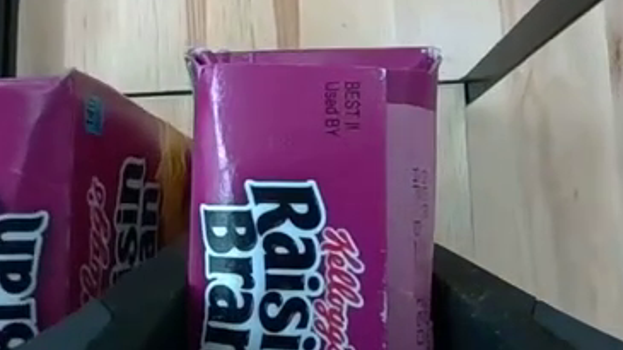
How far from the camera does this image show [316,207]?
76 mm

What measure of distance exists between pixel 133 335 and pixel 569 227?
0.22 metres

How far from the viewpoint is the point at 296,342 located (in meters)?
0.07

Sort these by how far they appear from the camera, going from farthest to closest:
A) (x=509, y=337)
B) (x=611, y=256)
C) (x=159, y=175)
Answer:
(x=611, y=256), (x=159, y=175), (x=509, y=337)

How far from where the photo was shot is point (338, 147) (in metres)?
0.08

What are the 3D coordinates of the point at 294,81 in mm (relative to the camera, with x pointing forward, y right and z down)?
(78, -3, -13)

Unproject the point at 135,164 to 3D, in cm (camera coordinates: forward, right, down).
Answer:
(10.9, -3.6, -0.2)

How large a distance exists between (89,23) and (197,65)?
208 mm

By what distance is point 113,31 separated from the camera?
0.26 m

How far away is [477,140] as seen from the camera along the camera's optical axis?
0.817 ft

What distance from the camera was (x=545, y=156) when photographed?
0.814 ft

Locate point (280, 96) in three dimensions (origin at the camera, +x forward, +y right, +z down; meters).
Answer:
(0.078, -0.004, -0.011)

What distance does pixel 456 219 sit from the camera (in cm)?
24.6

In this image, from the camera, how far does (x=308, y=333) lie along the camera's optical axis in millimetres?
75

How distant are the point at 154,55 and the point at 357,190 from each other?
204mm

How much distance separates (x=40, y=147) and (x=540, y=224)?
0.709ft

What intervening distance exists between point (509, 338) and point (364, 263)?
0.02 m

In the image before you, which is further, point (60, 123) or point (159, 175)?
point (159, 175)

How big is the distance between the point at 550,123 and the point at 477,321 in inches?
7.75

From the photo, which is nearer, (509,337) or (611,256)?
(509,337)

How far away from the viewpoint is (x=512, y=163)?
24.8cm

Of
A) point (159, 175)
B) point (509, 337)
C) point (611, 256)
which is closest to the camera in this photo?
point (509, 337)

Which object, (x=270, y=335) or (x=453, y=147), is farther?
(x=453, y=147)
